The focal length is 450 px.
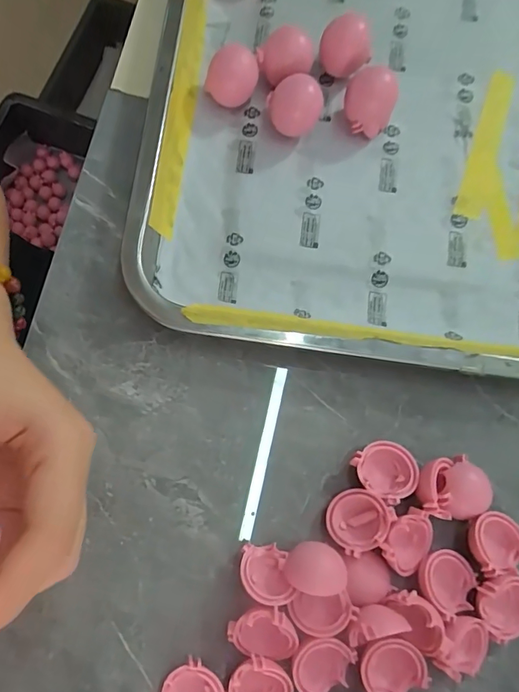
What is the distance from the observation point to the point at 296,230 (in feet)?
0.912

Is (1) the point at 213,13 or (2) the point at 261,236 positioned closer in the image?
(2) the point at 261,236

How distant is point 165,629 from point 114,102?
1.023 feet

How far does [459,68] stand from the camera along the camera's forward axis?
328mm

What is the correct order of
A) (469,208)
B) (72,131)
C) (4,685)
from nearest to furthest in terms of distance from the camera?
1. (4,685)
2. (469,208)
3. (72,131)

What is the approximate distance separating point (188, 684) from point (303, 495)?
10.7cm

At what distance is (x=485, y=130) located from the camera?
314 mm

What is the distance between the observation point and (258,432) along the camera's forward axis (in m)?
0.239

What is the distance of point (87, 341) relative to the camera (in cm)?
24.2

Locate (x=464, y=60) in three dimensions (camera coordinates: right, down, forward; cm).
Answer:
(12.2, -17.2, 32.9)

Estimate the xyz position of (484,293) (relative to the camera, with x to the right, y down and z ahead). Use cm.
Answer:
(12.4, -2.6, 28.3)

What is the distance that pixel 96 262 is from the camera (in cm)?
25.8

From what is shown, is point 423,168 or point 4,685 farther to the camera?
point 423,168

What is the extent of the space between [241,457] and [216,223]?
138 mm

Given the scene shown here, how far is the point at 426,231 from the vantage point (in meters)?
0.289

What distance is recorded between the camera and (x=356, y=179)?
294 millimetres

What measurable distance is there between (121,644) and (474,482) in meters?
0.195

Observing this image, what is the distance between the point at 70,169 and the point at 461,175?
2.955 ft

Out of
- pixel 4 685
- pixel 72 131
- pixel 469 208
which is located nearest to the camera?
pixel 4 685

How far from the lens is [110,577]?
0.204m

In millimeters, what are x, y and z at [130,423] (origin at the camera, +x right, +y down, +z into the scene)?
(-71, 44, 231)

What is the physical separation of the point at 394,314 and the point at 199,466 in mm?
140

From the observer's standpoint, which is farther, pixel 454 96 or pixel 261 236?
pixel 454 96
